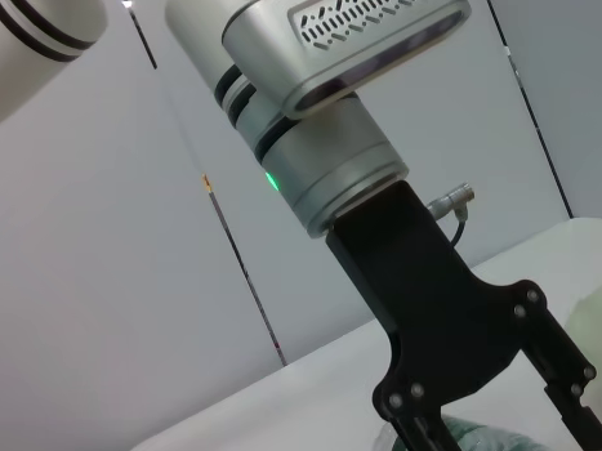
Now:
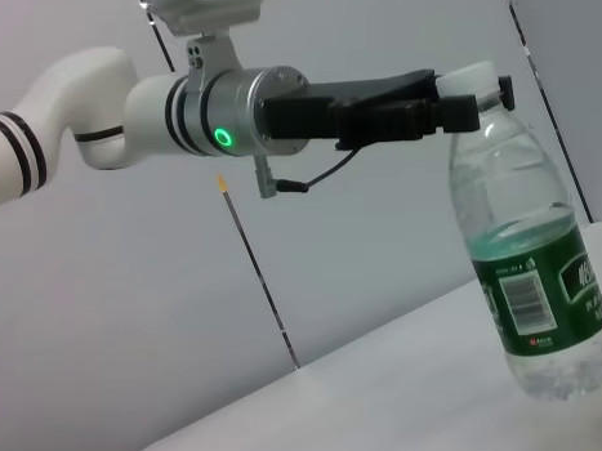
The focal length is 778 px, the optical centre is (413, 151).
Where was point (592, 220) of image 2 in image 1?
[572, 216]
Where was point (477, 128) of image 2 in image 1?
moved
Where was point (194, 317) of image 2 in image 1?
[181, 316]
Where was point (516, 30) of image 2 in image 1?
[495, 28]
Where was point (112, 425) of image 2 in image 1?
[101, 425]
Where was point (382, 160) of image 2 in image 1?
hidden
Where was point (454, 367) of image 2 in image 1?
hidden
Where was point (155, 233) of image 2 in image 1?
[141, 234]
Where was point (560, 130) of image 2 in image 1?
[539, 127]
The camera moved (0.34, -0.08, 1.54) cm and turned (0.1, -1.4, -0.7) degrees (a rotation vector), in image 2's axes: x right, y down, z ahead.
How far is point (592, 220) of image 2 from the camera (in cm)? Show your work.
In image 1: (572, 216)
Lens distortion: small
With the camera's turn undone = (572, 216) rotated by (-0.1, 1.4, 0.7) degrees = (591, 220)
Disparity in x = 591 − 592 = -1 px, too small to triangulate
Estimated depth ≈ 102.3 cm
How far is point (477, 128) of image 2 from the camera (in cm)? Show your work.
In image 1: it moved, so can't triangulate
Estimated depth ≈ 42.8 cm
